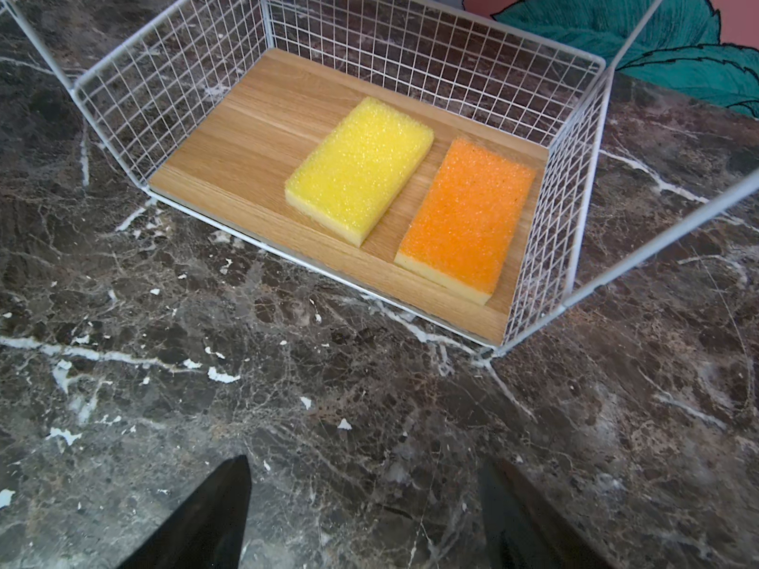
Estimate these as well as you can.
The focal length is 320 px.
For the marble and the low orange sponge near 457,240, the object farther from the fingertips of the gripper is the marble.
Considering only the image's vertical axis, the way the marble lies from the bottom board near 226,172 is down.
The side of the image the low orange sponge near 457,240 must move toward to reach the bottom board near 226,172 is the left.
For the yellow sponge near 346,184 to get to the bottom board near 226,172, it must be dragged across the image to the left.
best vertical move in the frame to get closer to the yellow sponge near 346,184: up
